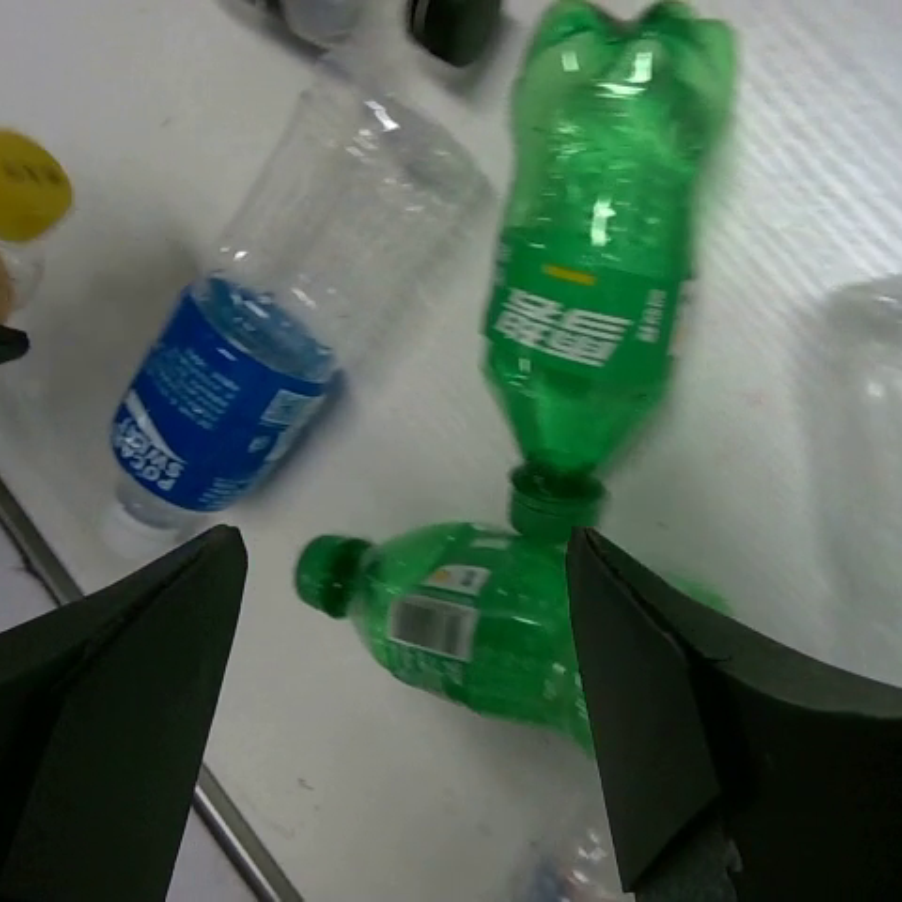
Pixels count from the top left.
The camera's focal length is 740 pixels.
If I'm looking into the lens and want the green bottle near (621, 102) moved next to the blue-labelled bottle near (363, 188), do I move it to my right or left? right
If this photo were flipped horizontally, left to right, would the green bottle near (621, 102) be on the left or right side of the blue-labelled bottle near (363, 188)? left
